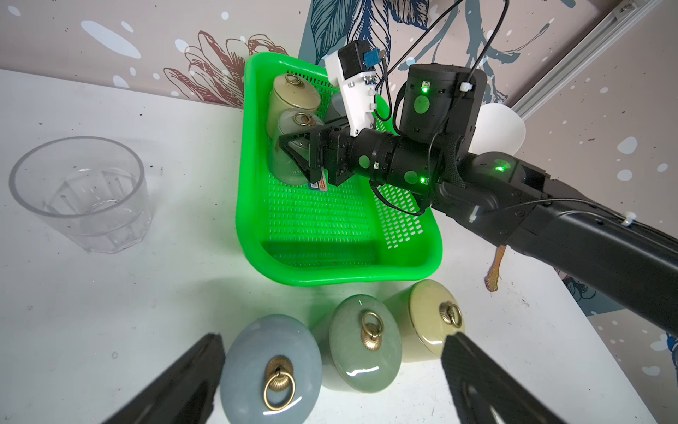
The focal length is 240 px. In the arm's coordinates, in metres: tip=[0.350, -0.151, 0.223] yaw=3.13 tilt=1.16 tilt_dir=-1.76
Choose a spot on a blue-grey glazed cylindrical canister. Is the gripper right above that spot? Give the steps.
Blue-grey glazed cylindrical canister: pixel (272, 365)
Where the gripper would land: (277, 369)
Error right in the picture: about -0.003 m
Error up in the picture: about 0.002 m
Picture right, in the arm's axes = (cos(yaw), sin(yaw)) = (cos(3.13), sin(3.13)) = (-1.000, 0.012)
Picture up, in the arm's axes = (-sin(yaw), cos(yaw)) = (-0.012, -1.000)
Move = error right * picture right + error up * picture up = -0.003 * (-1.000, 0.012) + 0.002 * (-0.012, -1.000) = (0.003, -0.002) m
Goal = tip + move = (0.350, -0.151) + (0.003, -0.002) = (0.353, -0.153) m
Distance to move = sqrt(0.003^2 + (-0.002)^2) = 0.004 m
Lined up (within 0.02 m)? 0.004 < 0.02, so yes
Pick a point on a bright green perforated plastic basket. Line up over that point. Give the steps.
Bright green perforated plastic basket: pixel (314, 237)
Where the gripper would land: (277, 369)
Error right in the picture: about 0.051 m
Error up in the picture: about 0.168 m
Picture right, in the arm's axes = (cos(yaw), sin(yaw)) = (cos(3.13), sin(3.13)) = (-1.000, 0.012)
Picture up, in the arm's axes = (-sin(yaw), cos(yaw)) = (-0.012, -1.000)
Move = error right * picture right + error up * picture up = 0.051 * (-1.000, 0.012) + 0.168 * (-0.012, -1.000) = (-0.053, -0.167) m
Goal = tip + move = (0.350, -0.151) + (-0.053, -0.167) = (0.297, -0.318) m
Distance to move = sqrt((-0.053)^2 + (-0.167)^2) = 0.175 m
Lined up before moving (within 0.02 m)? 0.175 >= 0.02, so no
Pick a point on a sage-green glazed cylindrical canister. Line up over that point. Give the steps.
Sage-green glazed cylindrical canister: pixel (356, 334)
Where the gripper would land: (277, 369)
Error right in the picture: about 0.071 m
Error up in the picture: about 0.029 m
Picture right, in the arm's axes = (cos(yaw), sin(yaw)) = (cos(3.13), sin(3.13)) = (-1.000, 0.012)
Picture up, in the arm's axes = (-sin(yaw), cos(yaw)) = (-0.012, -1.000)
Move = error right * picture right + error up * picture up = 0.071 * (-1.000, 0.012) + 0.029 * (-0.012, -1.000) = (-0.071, -0.028) m
Goal = tip + move = (0.350, -0.151) + (-0.071, -0.028) = (0.279, -0.179) m
Distance to move = sqrt((-0.071)^2 + (-0.028)^2) = 0.076 m
Lined up before moving (within 0.02 m)? 0.076 >= 0.02, so no
